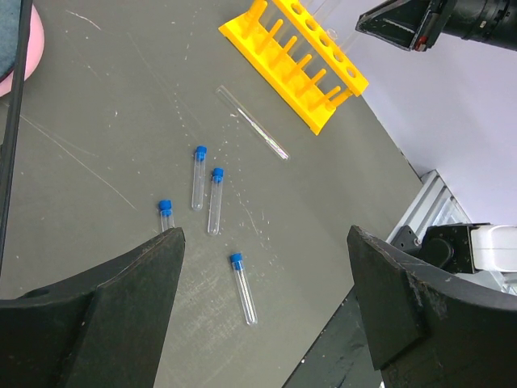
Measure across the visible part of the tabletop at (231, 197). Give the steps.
Actual size ≈ 57.8 cm
Edge pixels: (14, 170), (400, 218)
Size in the image = √((400 - 14)² + (218 - 170)²) = 389 px
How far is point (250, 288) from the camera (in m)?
0.384
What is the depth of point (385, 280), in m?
0.101
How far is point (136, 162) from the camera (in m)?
0.364
